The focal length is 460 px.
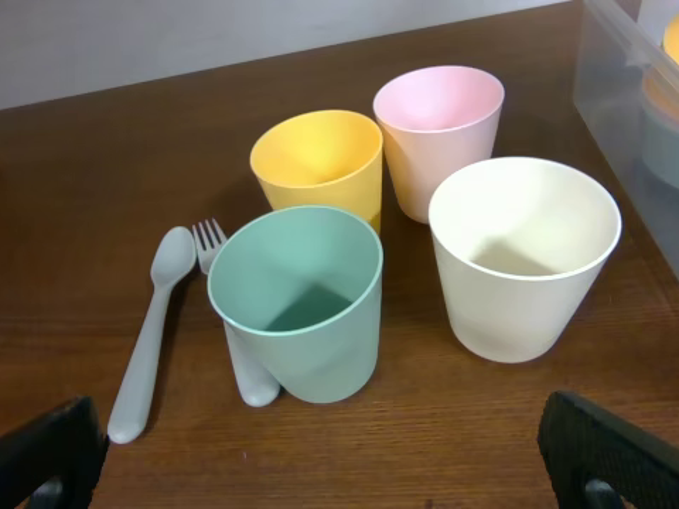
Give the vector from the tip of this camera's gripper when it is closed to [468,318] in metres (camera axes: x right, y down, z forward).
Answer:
(0.064, -0.004, 0.122)

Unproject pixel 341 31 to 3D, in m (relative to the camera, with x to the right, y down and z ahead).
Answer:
(0.002, -0.269, 0.553)

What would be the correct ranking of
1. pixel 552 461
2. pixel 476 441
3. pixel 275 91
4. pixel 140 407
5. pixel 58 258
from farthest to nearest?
pixel 275 91 > pixel 58 258 > pixel 140 407 > pixel 476 441 > pixel 552 461

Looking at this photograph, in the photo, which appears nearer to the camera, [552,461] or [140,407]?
[552,461]

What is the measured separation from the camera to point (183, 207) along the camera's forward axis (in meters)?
0.385

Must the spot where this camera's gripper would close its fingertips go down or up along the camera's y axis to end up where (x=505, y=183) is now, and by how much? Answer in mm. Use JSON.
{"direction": "up", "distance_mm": 69}

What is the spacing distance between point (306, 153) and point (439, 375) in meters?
0.158

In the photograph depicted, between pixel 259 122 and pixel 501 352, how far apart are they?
33.7 centimetres

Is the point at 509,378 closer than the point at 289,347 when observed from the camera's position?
No

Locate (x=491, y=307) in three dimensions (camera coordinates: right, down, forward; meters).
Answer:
(0.064, 0.023, 0.197)

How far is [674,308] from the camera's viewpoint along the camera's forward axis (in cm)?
24.8

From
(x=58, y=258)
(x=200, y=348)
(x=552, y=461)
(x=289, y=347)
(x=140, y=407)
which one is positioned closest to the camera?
(x=552, y=461)

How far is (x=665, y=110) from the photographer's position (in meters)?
0.237

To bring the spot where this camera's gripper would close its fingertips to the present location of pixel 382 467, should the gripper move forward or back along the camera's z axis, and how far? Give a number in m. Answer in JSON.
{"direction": "forward", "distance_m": 0.122}

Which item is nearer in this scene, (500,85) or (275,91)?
(500,85)

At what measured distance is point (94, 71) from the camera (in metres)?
0.584

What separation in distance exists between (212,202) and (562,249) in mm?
269

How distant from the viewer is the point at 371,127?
0.265 meters

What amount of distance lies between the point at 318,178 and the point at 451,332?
0.131 m

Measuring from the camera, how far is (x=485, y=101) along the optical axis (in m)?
0.282

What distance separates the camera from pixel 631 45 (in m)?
0.260

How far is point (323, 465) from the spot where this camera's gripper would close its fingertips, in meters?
0.144

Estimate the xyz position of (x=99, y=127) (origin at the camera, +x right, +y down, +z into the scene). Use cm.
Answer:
(-27.7, -14.6, 52.1)

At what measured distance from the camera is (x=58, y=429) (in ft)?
0.258

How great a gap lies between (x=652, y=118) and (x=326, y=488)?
0.844 feet

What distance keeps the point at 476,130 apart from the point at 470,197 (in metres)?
0.049

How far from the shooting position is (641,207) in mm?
287
